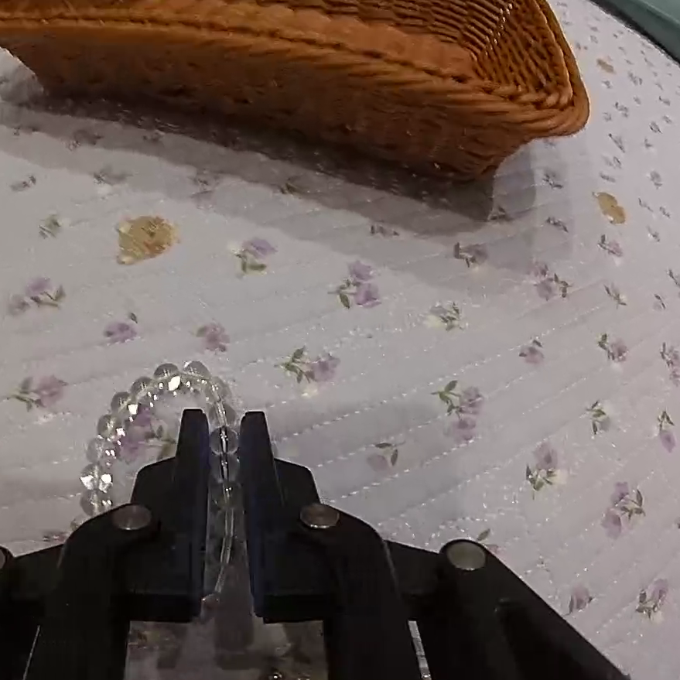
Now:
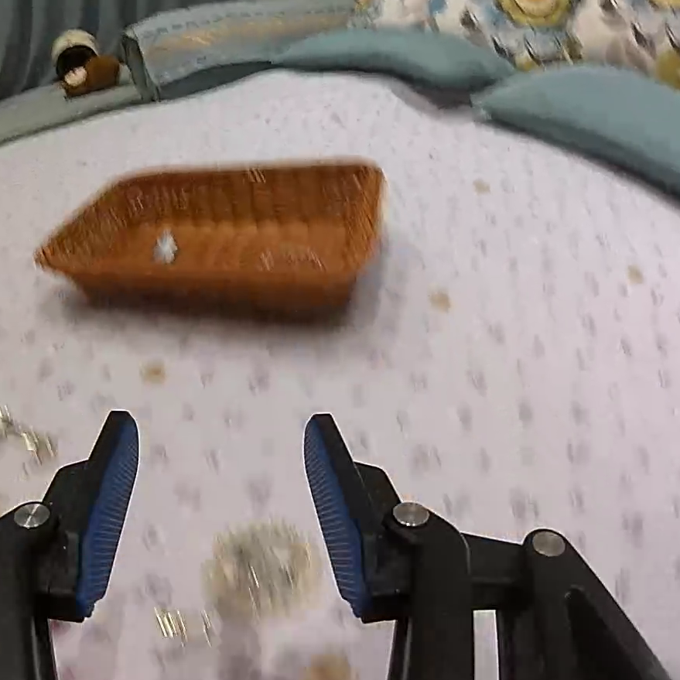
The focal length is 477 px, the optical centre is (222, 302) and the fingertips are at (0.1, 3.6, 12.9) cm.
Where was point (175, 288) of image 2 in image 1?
[194, 82]
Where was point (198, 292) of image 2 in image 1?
[237, 92]
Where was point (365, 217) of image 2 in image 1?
[518, 40]
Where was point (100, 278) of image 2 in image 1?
[64, 46]
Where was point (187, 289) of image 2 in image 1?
[217, 85]
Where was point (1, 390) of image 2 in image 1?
out of view
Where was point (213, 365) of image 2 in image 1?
[268, 235]
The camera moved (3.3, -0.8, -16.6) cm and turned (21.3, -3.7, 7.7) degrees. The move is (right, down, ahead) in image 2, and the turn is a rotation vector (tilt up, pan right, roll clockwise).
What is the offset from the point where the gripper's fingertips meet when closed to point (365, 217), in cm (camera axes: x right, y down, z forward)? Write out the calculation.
Match in image 1: (518, 40)
Lens distortion: too large to triangulate
Depth: about 35.0 cm
Right of the camera: about 11.0 cm
Down from the camera: about -6.5 cm
Offset = (right, down, depth) - fingertips = (11.0, -6.5, 35.0) - (0.1, 3.6, 12.9) = (10.9, -10.1, 22.1) cm
Between the fingers? no
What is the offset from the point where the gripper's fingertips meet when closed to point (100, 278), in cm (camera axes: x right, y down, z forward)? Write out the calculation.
Match in image 1: (64, 46)
Lens distortion: too large to triangulate
Depth: about 36.8 cm
Right of the camera: about -9.6 cm
Down from the camera: about -2.0 cm
Offset = (right, down, depth) - fingertips = (-9.6, -2.0, 36.8) - (0.1, 3.6, 12.9) = (-9.7, -5.6, 23.9) cm
Between the fingers? no
